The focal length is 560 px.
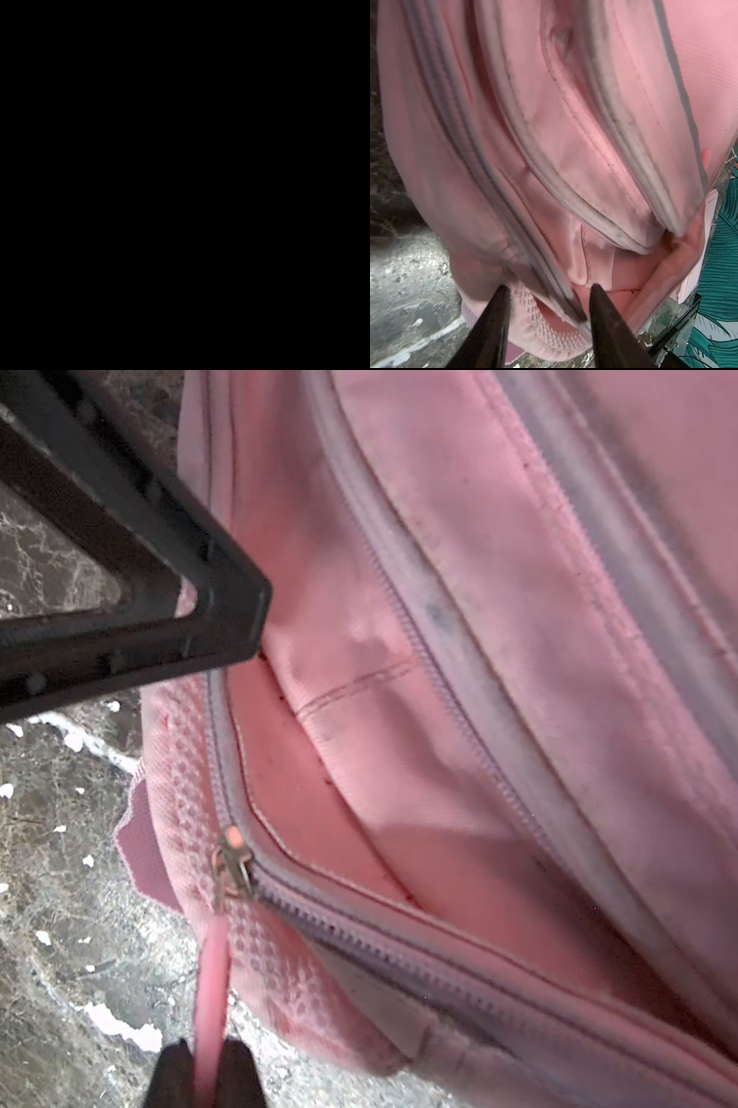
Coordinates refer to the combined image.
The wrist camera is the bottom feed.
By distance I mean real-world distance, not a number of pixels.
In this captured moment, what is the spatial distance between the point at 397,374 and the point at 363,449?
1.6 centimetres

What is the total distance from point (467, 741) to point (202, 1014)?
0.245 ft

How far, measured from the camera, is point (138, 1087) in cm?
17.4

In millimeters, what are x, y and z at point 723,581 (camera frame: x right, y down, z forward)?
(54, -24, 113)

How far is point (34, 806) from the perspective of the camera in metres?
0.184

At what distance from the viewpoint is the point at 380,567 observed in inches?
5.10

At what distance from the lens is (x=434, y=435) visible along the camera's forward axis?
12.5 cm

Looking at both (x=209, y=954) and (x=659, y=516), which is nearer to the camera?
(x=209, y=954)

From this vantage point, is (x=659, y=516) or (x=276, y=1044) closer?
(x=659, y=516)

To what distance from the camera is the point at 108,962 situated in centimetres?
17.8

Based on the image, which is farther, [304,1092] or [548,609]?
[304,1092]

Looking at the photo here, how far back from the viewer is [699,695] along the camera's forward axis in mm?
116

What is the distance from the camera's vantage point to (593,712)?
0.395ft

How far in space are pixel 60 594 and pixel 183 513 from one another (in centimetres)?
13.1

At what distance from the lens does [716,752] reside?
0.118 meters

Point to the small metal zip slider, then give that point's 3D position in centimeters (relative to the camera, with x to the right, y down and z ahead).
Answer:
[232,873], at (-2.8, 2.6, 11.2)

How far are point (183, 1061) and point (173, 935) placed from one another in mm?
104

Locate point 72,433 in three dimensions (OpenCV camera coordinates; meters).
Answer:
(-0.041, -0.041, 0.070)
